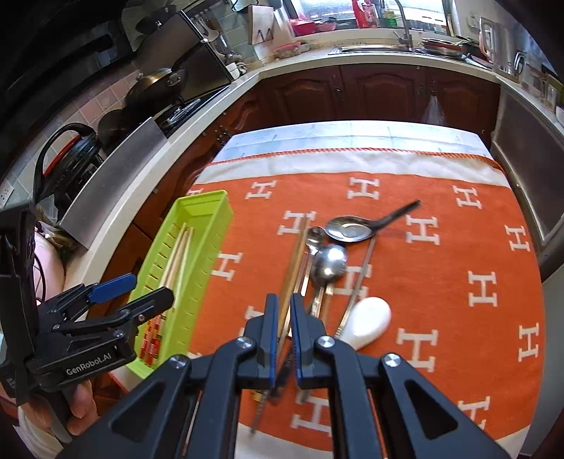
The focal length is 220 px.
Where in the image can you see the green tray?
(211, 208)

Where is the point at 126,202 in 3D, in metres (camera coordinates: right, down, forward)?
(-0.318, -0.084, 0.350)

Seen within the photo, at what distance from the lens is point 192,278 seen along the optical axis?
257 mm

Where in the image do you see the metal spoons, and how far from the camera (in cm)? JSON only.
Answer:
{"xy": [329, 265], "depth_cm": 24.1}

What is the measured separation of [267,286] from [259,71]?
0.945 meters

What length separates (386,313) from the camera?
19.3 centimetres

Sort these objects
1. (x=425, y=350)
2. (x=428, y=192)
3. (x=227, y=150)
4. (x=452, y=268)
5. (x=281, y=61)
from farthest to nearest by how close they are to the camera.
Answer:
(x=281, y=61), (x=227, y=150), (x=428, y=192), (x=452, y=268), (x=425, y=350)

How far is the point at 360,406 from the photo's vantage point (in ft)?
0.152

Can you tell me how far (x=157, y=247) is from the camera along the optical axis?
0.318 metres

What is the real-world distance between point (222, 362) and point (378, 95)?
0.993 meters

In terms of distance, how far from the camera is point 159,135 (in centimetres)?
44.7

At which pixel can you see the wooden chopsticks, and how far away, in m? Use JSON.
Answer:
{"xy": [294, 261], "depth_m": 0.269}

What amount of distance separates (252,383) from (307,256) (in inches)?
8.19

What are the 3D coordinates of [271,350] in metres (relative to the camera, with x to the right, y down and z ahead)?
(-0.004, 0.041, 0.077)

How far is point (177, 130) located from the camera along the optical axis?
1.679 ft

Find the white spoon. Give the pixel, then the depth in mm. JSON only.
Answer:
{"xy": [368, 317], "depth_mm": 192}

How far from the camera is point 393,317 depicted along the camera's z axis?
19.4 cm

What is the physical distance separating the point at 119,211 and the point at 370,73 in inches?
37.48

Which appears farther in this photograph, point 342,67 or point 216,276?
point 342,67

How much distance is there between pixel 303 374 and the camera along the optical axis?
6.7 centimetres

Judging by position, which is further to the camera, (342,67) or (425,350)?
(342,67)
